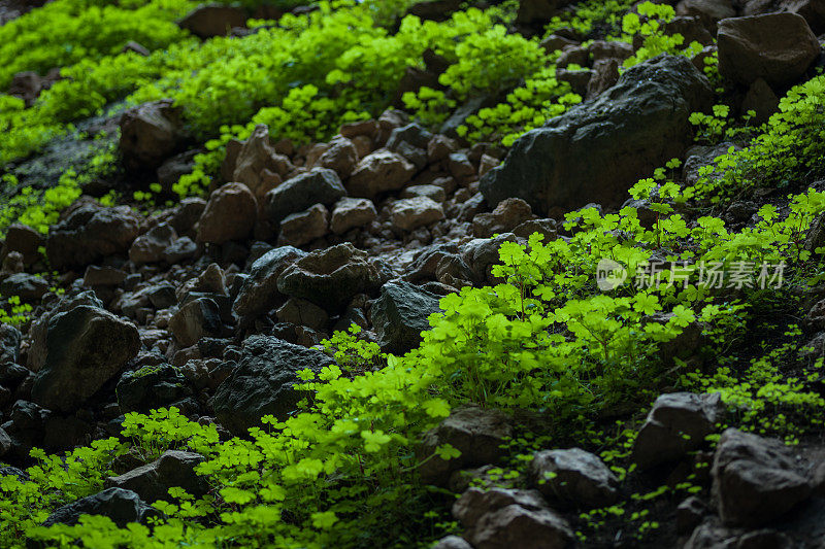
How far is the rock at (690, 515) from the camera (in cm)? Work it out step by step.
Edges: (676, 530), (705, 503)
True size ≈ 16.0 cm
Apparent size = sqrt((705 - 676)^2 + (530 - 503)^2) = 40 px
Focal length ≈ 700 px
Depth = focal length * true size / apparent size = 700 * 16.0 / 40 = 280.0 cm
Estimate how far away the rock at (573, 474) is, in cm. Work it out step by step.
Edges: (530, 477), (616, 477)
True size ≈ 38.1 cm
Apparent size = 616 - 530 = 86 px
Depth = focal length * true size / apparent size = 700 * 38.1 / 86 = 310.1 cm
